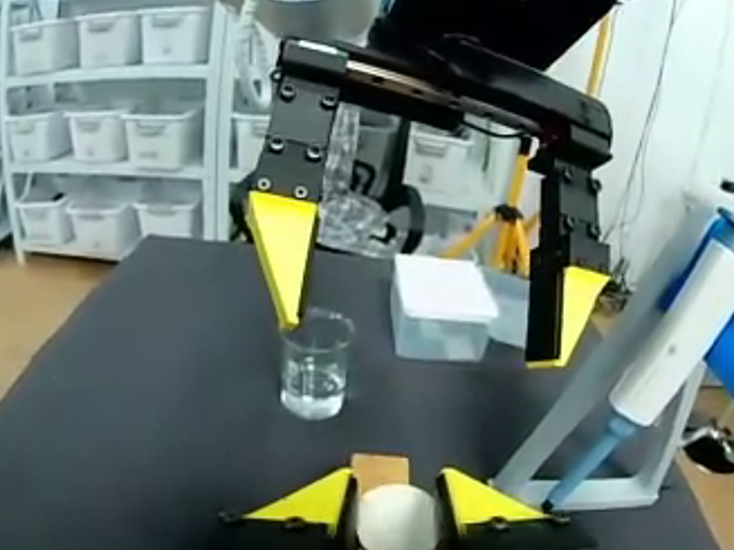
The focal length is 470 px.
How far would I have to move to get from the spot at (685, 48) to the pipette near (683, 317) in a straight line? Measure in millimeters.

approximately 2626 millimeters

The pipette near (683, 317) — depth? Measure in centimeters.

approximately 18.9 centimeters

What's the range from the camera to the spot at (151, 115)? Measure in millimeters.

approximately 1644 millimeters

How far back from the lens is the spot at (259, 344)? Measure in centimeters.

approximately 50.3 centimeters

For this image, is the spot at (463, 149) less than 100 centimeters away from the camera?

no

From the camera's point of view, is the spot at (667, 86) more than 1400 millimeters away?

yes

